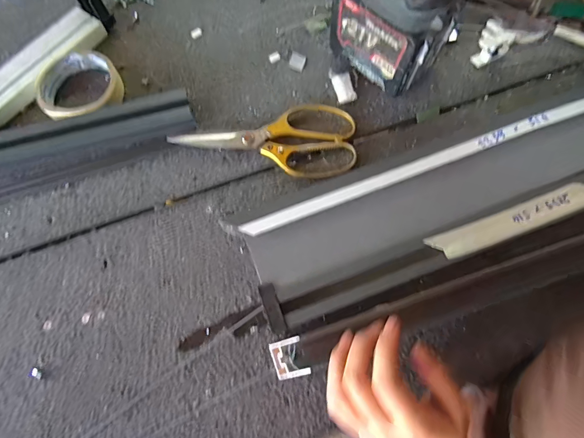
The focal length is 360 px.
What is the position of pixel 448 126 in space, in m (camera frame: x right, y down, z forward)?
(0.173, -0.102, 0.401)

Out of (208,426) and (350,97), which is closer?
(208,426)

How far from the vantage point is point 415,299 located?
13.45 inches

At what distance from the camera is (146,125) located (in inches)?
15.60

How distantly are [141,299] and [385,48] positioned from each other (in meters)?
0.343

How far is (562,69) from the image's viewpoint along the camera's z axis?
1.416 feet

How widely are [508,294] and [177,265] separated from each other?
1.039 ft

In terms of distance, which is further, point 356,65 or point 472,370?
point 356,65

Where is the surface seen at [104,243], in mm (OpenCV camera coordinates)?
(-188, 25, 364)

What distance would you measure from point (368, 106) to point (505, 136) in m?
0.144

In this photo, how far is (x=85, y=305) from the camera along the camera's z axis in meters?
0.346

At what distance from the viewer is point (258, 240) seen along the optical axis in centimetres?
34.2

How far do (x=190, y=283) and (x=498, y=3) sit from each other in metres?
0.488

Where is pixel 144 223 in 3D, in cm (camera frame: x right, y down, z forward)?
(-15.0, 0.4, 37.0)

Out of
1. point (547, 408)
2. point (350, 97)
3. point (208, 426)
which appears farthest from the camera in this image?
point (350, 97)

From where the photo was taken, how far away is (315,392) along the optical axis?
1.063 ft

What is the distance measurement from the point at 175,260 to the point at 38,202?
16.2 cm

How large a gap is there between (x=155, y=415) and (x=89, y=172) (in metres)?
0.252

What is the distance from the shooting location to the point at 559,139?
14.81 inches

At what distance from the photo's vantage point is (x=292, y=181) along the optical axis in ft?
1.258

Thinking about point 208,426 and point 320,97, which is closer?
point 208,426

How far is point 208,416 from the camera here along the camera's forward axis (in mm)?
318

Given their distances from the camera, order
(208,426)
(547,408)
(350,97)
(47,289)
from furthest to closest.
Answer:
(350,97), (47,289), (208,426), (547,408)
